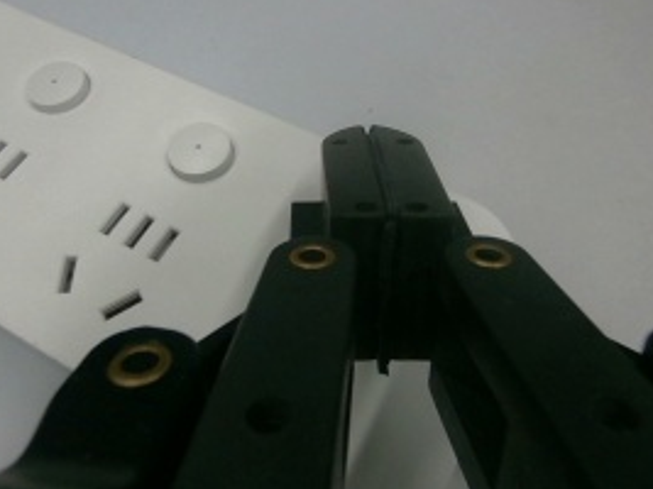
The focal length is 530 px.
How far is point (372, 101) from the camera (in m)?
0.165
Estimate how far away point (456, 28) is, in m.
0.182
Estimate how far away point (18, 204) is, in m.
0.112
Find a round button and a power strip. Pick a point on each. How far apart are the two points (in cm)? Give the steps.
Round button: at (201, 145), depth ≈ 11.8 cm
Power strip: at (72, 184), depth ≈ 11.5 cm
Difference in the image plane ≈ 2.9 cm
Depth difference = 11.8 - 11.5 = 0.3 cm
Straight-line distance = sqrt(difference in the image plane^2 + depth difference^2) = sqrt(2.9^2 + 0.3^2) = 2.9 cm
